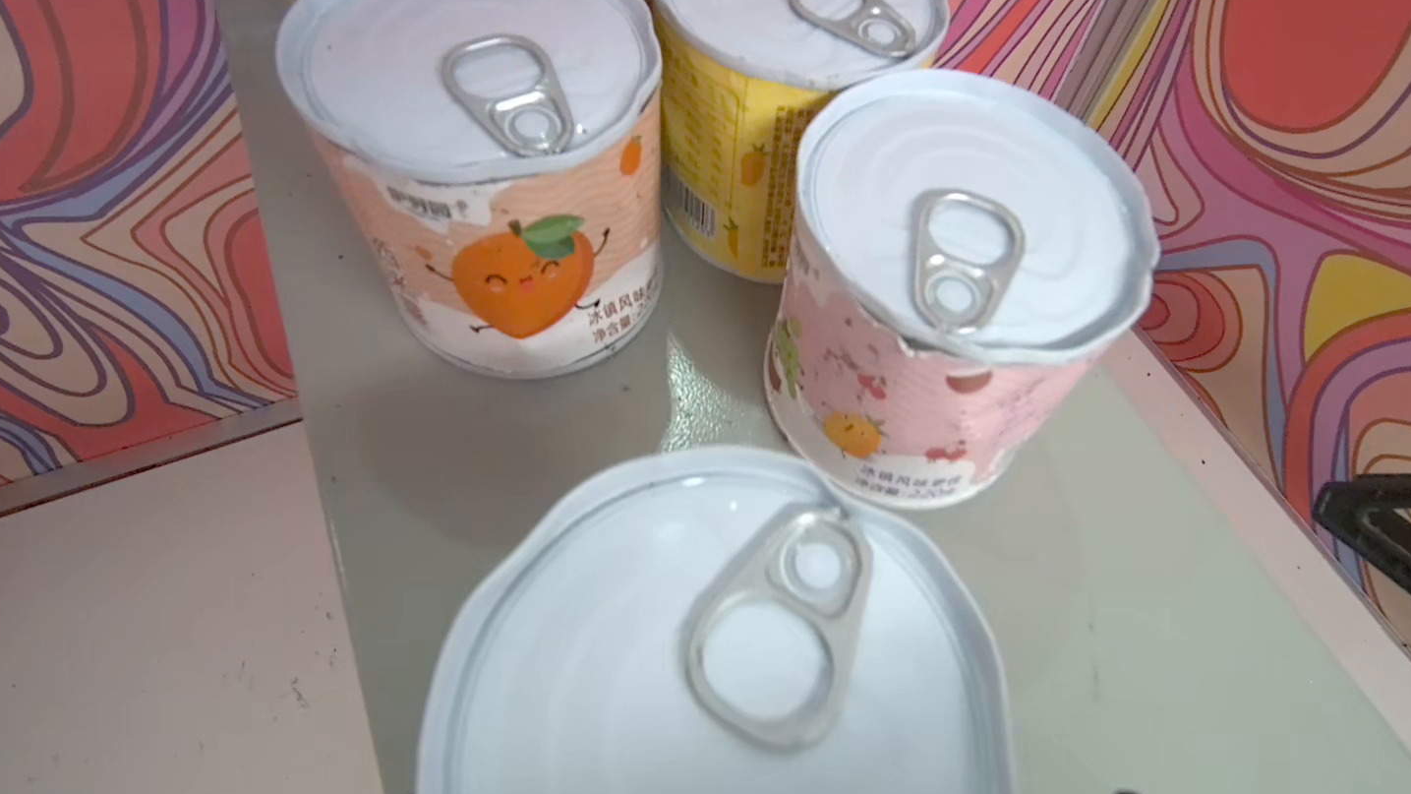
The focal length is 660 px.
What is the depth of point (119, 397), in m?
0.50
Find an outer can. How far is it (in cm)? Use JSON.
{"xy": [974, 230], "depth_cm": 13.3}
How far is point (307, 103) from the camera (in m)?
0.12
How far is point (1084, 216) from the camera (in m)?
0.14
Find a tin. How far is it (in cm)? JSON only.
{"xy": [470, 70], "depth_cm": 13.6}
